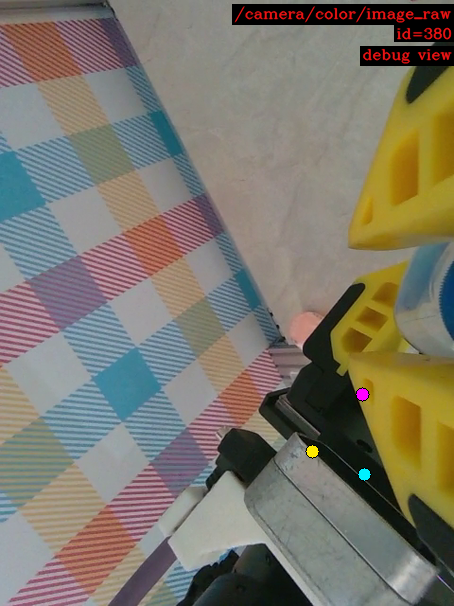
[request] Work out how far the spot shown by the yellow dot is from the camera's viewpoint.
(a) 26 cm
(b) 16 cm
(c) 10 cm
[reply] (c)
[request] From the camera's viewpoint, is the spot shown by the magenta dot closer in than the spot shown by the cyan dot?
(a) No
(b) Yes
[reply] (b)
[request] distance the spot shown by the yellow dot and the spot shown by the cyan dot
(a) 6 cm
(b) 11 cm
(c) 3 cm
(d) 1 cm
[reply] (a)
